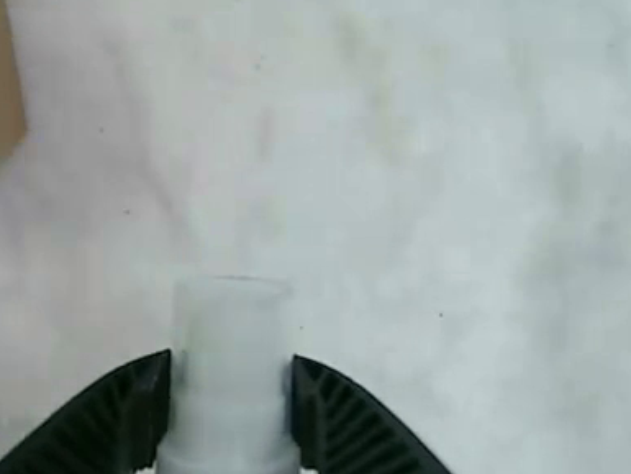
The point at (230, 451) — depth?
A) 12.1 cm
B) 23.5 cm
A
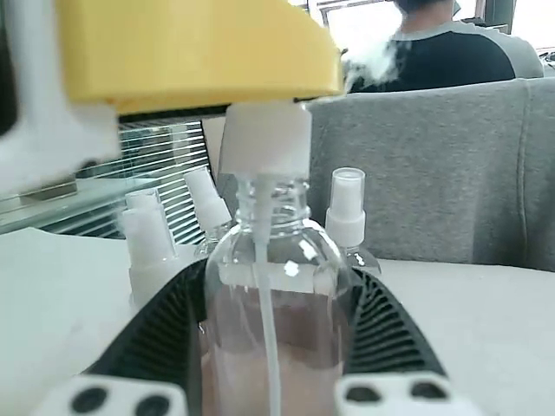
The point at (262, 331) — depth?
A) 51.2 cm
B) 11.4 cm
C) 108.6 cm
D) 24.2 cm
B
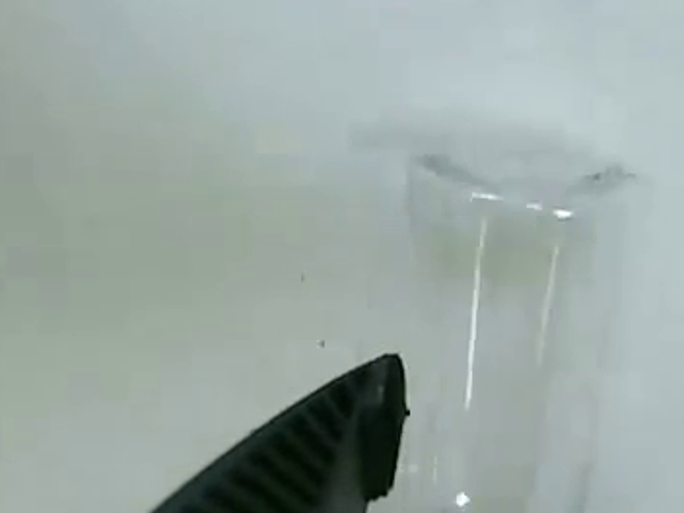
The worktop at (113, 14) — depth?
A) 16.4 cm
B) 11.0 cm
A
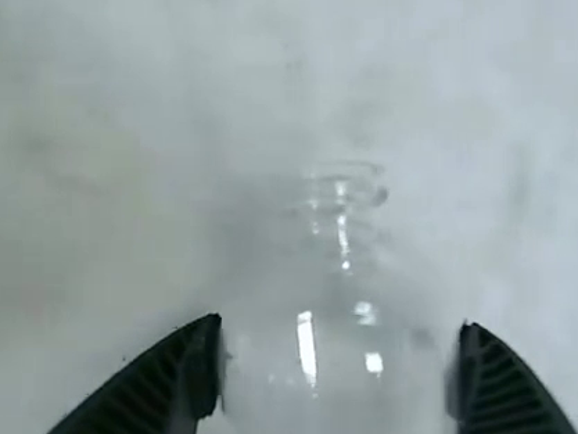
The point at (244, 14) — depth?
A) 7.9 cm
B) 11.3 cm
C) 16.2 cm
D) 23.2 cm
B
